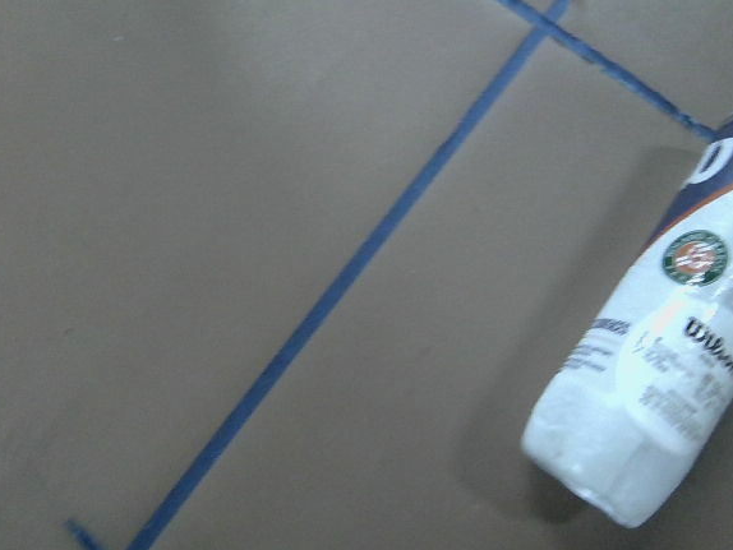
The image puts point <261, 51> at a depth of 0.38 m.
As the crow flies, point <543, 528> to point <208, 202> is 0.27 m.
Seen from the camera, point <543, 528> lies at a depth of 0.33 m.
